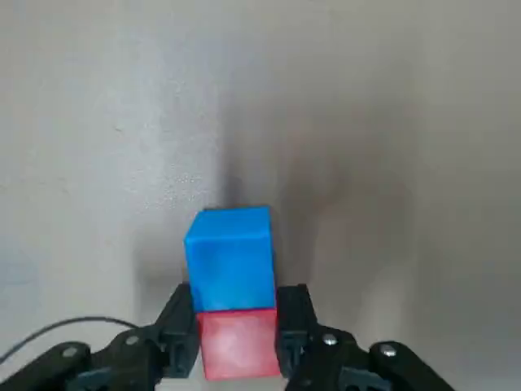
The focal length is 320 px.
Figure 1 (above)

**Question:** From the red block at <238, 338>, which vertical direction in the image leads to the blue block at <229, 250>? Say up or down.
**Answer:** up

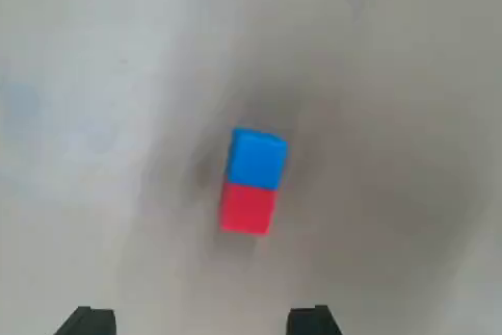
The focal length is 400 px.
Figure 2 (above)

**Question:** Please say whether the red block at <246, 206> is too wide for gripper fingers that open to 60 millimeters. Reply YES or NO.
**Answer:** NO

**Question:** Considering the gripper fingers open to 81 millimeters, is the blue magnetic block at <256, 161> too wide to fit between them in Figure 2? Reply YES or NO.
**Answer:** NO

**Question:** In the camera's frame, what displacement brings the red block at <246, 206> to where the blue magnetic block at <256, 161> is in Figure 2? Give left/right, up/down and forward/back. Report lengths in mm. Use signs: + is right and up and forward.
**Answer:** [+6, +30, -7]

